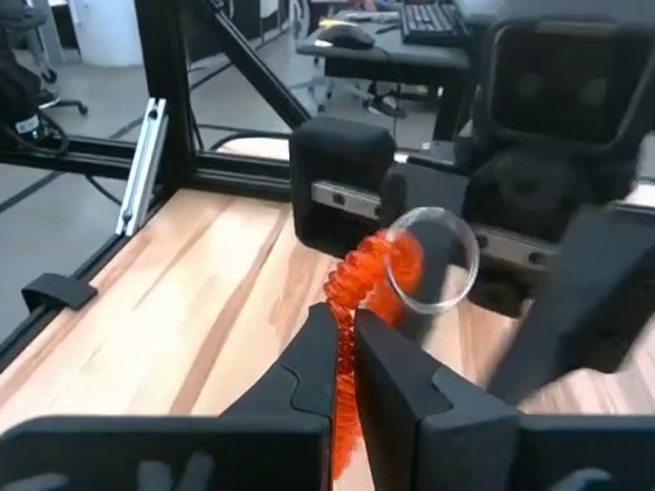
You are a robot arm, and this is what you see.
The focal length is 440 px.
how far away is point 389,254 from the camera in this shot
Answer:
4.7 inches
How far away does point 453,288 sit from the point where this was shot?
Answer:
5.2 inches
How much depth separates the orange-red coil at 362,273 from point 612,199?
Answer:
1.5 inches
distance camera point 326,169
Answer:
7.3 inches
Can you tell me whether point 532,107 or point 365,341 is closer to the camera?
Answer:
point 365,341
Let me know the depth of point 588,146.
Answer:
5.8 inches
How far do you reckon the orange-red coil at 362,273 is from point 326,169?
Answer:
3.2 inches
